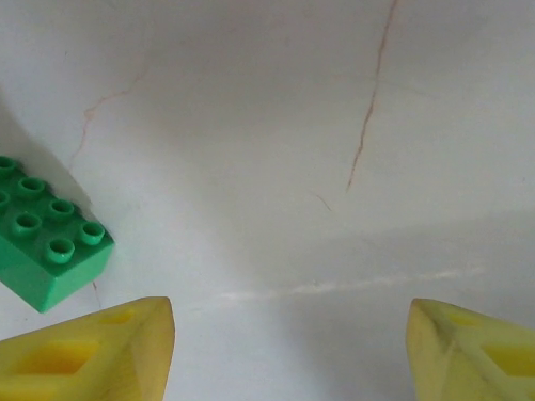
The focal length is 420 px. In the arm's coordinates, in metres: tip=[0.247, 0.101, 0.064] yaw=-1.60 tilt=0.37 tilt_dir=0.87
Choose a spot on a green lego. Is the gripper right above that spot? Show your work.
Green lego: pixel (29, 237)
Where the gripper would land: (334, 232)
Offset right in the picture ≈ -0.107 m
Offset up in the picture ≈ -0.006 m
Picture right, in the arm's axes = (cos(yaw), sin(yaw)) = (cos(-1.60), sin(-1.60)) = (-0.029, -1.000)
Picture up, in the arm's axes = (-sin(yaw), cos(yaw)) = (1.000, -0.029)
Move = offset right * picture right + offset up * picture up = -0.107 * (-0.029, -1.000) + (-0.006) * (1.000, -0.029) = (-0.003, 0.107) m
New position = tip + move = (0.247, 0.101) + (-0.003, 0.107) = (0.244, 0.208) m
Length of the move = sqrt((-0.003)^2 + 0.107^2) = 0.107 m
Lined up (within 0.02 m)? 0.107 >= 0.02, so no
